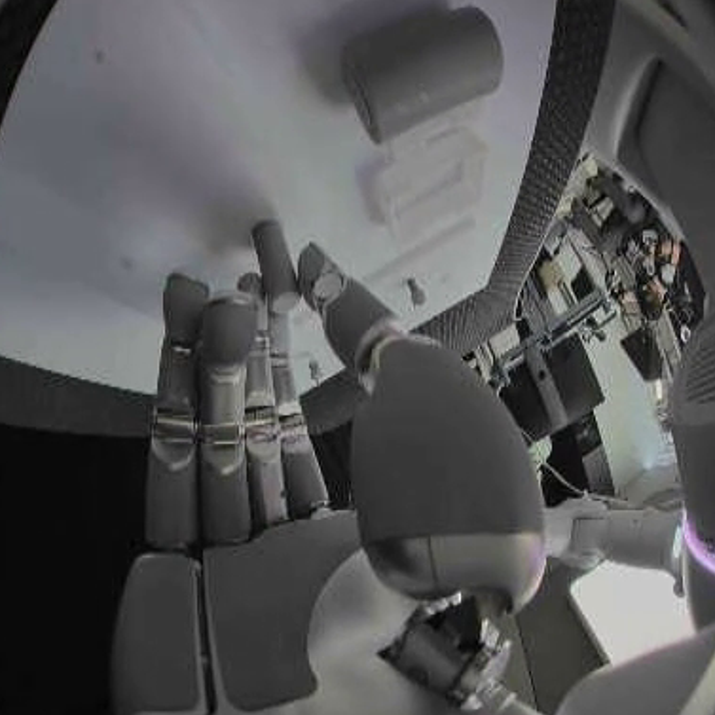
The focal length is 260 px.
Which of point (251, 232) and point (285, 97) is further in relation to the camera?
point (251, 232)

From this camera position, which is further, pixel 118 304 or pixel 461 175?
pixel 461 175

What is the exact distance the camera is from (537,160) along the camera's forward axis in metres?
0.17

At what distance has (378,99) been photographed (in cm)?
7.2

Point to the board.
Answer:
[169,86]

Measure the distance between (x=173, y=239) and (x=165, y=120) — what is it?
0.05m

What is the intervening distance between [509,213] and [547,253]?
50.20 inches

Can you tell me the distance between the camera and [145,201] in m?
0.08

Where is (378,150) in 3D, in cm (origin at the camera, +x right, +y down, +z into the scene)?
(1.3, -8.9, 12.0)

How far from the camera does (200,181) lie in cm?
8.5

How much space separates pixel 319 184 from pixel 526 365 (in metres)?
1.32

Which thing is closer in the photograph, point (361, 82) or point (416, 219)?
point (361, 82)

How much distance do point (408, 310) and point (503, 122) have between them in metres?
0.19

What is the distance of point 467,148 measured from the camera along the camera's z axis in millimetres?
133

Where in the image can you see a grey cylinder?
(423,71)

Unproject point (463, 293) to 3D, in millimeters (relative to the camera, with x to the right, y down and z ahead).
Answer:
(145, -70, 327)

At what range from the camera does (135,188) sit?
0.226ft

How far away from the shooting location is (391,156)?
12.6cm

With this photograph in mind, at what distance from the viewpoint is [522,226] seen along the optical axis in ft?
0.84
